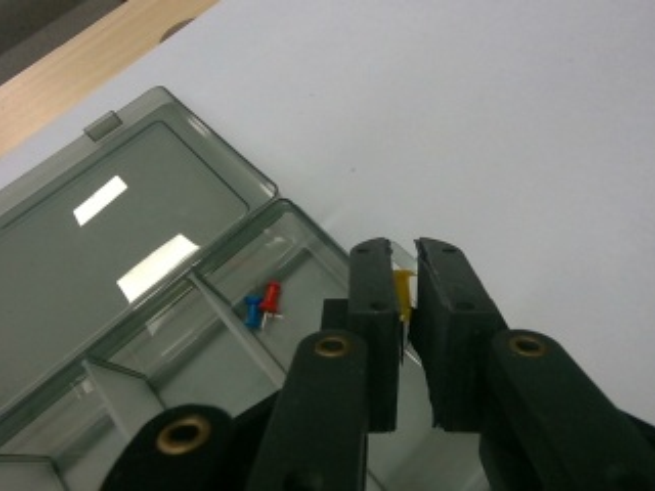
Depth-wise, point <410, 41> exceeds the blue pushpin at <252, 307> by 68 millimetres.
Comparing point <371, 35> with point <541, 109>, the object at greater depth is point <371, 35>.
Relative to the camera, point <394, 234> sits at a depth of 218 millimetres.
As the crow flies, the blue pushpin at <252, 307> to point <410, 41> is 191 millimetres.
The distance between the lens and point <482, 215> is 214 millimetres.
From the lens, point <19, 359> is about 223 millimetres away.
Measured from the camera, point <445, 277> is 86 millimetres away.
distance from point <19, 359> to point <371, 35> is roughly 264 millimetres
